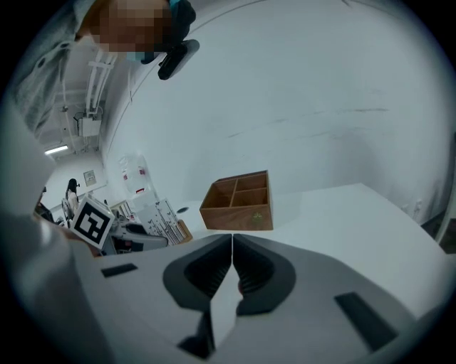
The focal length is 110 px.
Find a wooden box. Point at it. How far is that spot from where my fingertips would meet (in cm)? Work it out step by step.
Where the fingertips would meet: at (223, 231), depth: about 10.7 cm
Wooden box: at (239, 201), depth: about 29.6 cm
Ahead = object depth - fingertip depth = 29.6 - 10.7 = 18.9 cm
Right of the fingertips: about 3.2 cm
Down from the fingertips: about 0.3 cm
Distance = sqrt(ahead^2 + right^2 + down^2) = sqrt(18.9^2 + 3.2^2 + 0.3^2) = 19.2 cm
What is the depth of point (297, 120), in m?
0.427
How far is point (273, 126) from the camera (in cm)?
48.1
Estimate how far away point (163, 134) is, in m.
0.782
